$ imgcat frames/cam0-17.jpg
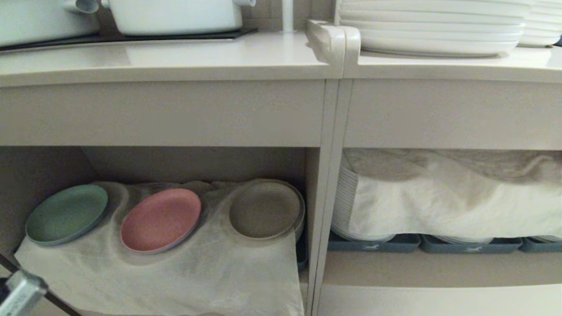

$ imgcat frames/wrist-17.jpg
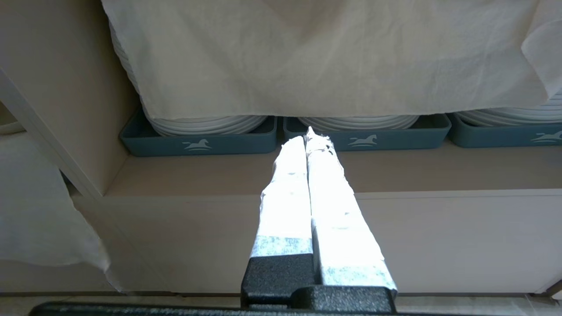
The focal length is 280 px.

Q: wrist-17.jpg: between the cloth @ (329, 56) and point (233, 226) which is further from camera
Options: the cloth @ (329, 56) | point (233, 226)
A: point (233, 226)
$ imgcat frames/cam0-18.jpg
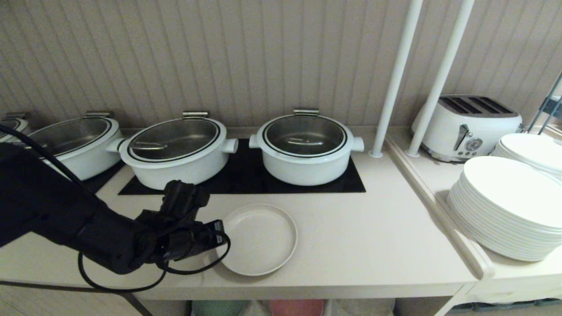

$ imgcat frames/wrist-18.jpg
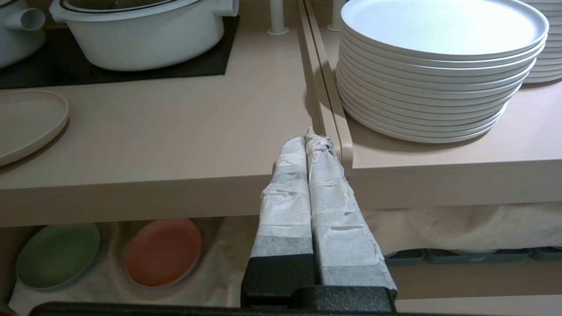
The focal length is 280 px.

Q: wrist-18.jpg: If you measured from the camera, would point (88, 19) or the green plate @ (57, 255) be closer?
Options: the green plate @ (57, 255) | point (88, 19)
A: point (88, 19)
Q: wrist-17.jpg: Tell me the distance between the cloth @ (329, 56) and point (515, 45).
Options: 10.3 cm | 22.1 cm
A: 22.1 cm
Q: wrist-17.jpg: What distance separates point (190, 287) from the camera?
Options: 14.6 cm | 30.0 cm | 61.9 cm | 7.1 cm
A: 61.9 cm
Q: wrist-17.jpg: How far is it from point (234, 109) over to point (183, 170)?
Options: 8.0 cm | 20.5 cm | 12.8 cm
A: 12.8 cm
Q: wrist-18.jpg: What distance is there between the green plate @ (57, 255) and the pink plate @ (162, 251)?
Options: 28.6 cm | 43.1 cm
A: 28.6 cm
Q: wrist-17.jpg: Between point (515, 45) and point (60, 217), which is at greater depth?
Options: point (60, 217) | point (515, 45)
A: point (60, 217)
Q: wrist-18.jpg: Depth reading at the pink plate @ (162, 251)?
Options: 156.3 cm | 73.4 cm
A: 73.4 cm
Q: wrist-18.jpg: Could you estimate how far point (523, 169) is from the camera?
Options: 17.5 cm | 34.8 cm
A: 34.8 cm
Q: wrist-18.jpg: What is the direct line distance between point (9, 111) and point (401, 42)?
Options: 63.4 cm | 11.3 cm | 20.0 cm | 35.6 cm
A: 63.4 cm
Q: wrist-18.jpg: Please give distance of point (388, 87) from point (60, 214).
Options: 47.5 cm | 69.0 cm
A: 47.5 cm
